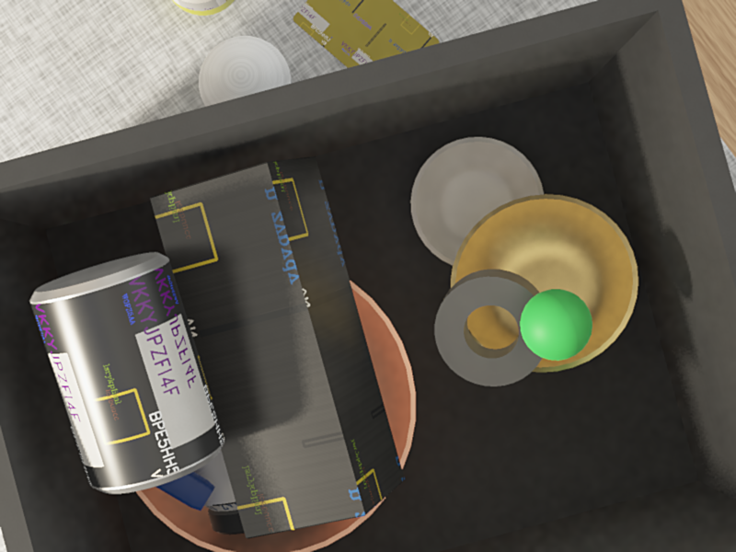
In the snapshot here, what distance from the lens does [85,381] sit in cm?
67.4

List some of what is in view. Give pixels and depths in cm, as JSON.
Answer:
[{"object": "ball", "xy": [241, 69], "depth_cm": 84.0}, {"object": "bowl", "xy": [553, 259], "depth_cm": 84.5}]

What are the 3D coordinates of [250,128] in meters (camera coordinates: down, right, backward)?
(-0.077, -0.061, -0.702)

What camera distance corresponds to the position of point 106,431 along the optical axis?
0.678 meters

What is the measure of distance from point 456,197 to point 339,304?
17.4 centimetres

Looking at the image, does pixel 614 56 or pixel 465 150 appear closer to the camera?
pixel 614 56

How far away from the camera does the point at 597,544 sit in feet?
2.571

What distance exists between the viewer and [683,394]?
2.842 feet

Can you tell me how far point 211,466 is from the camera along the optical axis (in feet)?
2.639

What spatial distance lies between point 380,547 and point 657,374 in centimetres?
21.6

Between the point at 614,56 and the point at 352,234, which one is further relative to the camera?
the point at 352,234

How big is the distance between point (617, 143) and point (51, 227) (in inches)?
14.75

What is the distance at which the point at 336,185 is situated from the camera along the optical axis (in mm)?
895

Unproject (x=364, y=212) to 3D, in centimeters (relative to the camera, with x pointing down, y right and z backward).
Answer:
(-4.2, -0.2, -89.5)

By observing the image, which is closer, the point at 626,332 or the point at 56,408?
the point at 56,408

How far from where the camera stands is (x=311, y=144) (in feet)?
2.733

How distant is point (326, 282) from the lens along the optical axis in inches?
29.07

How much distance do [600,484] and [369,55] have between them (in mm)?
323
